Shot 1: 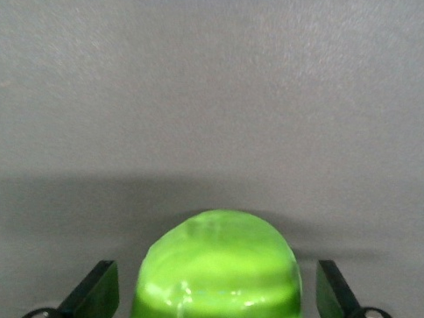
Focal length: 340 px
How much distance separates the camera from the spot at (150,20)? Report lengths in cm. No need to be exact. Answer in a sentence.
The depth of the spot at (150,20) is 17 centimetres.
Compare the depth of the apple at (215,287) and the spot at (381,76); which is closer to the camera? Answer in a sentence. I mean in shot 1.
Looking at the apple at (215,287) and the spot at (381,76), what sits nearer the lens is the apple at (215,287).
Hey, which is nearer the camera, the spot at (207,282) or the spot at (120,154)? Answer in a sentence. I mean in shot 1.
Of the spot at (207,282) and the spot at (120,154), nearest the camera position is the spot at (207,282).
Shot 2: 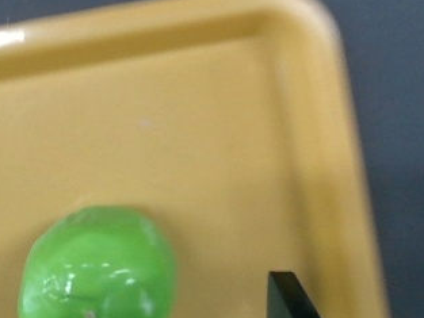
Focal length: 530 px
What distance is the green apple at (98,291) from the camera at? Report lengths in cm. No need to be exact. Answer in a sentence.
In this image, the depth of the green apple at (98,291) is roughly 22 centimetres.
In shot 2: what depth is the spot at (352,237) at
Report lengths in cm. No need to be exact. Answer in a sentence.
The distance from the camera to the spot at (352,237) is 28 centimetres.
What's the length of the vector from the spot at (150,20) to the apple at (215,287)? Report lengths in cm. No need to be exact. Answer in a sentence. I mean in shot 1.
The 3D distance between the spot at (150,20) and the apple at (215,287) comes to 13 centimetres.
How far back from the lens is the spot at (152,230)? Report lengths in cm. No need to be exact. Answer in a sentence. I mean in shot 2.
The range from the camera to the spot at (152,230) is 27 centimetres.
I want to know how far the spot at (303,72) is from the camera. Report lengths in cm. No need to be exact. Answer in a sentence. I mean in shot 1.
The spot at (303,72) lies at roughly 17 centimetres from the camera.
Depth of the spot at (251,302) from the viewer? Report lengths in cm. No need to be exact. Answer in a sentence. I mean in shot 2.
In camera coordinates, the spot at (251,302) has a depth of 30 centimetres.
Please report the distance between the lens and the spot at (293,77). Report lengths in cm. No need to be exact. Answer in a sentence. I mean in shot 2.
Relative to the camera, the spot at (293,77) sits at a depth of 29 centimetres.
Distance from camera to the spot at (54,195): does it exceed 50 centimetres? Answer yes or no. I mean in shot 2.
No.
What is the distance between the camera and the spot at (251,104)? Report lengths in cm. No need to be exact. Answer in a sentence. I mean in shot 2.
The distance between the lens and the spot at (251,104) is 29 centimetres.
